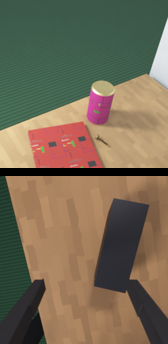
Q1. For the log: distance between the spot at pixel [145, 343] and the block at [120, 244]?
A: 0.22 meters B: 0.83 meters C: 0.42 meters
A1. A: 0.22 meters

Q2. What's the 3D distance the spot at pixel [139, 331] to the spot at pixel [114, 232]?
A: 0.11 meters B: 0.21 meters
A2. B: 0.21 meters

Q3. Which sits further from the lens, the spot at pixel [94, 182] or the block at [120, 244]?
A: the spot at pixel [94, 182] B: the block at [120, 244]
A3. A: the spot at pixel [94, 182]

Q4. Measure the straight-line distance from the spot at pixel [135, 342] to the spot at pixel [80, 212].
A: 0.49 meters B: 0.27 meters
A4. B: 0.27 meters

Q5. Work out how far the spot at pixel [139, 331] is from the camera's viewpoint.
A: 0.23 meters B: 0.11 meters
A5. A: 0.23 meters

